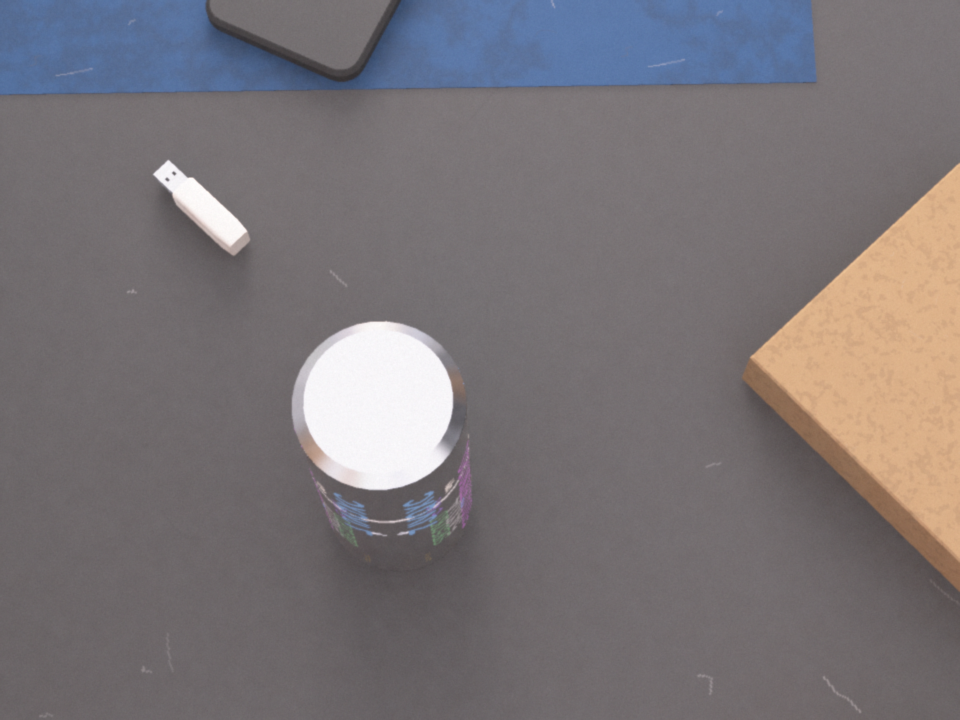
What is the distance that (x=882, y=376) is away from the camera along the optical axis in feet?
2.294

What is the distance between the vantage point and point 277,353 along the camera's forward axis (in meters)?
0.733

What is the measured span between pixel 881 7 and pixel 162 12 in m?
0.285

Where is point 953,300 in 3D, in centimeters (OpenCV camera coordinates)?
(17.2, -2.2, 70.8)

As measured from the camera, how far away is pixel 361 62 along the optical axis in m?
0.760

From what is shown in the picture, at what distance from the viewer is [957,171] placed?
0.722m

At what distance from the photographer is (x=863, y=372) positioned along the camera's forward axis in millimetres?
700

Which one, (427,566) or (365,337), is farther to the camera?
(427,566)

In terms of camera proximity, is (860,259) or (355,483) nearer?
(355,483)

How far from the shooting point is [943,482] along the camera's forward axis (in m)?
0.687

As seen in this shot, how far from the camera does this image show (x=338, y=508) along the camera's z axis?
2.063 ft

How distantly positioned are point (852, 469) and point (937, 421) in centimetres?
3.4

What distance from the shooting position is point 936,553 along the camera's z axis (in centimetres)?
69.3

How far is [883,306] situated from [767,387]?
5.1 cm

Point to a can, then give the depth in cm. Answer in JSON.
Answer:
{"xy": [387, 443], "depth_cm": 58.3}

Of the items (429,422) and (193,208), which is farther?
(193,208)

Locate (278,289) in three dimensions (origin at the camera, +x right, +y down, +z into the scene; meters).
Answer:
(-0.076, -0.027, 0.740)

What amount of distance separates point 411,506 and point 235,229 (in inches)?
6.75
